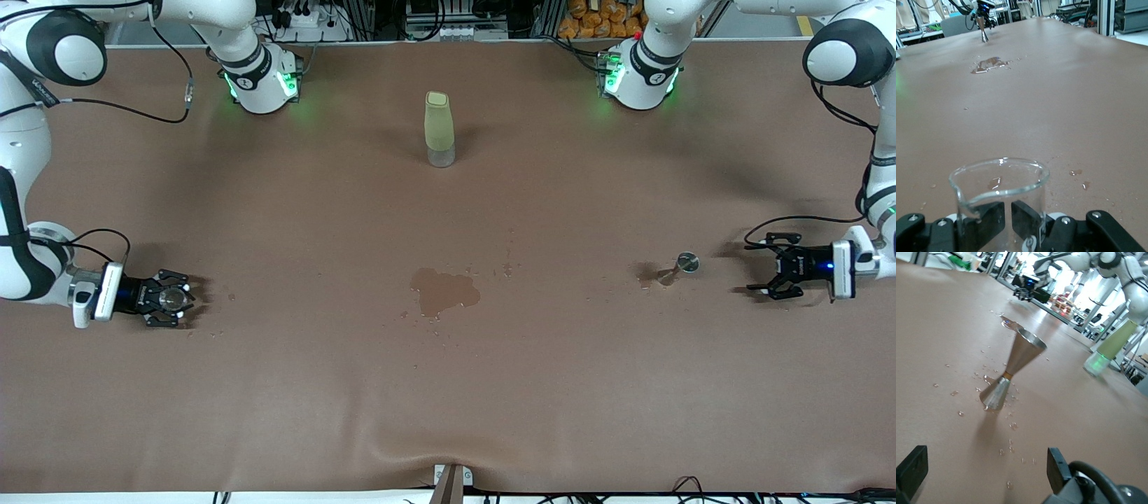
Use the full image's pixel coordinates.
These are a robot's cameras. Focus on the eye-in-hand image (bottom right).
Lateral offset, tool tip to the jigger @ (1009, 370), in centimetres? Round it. 2 cm to the right
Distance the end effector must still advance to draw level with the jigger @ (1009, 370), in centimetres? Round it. 13 cm
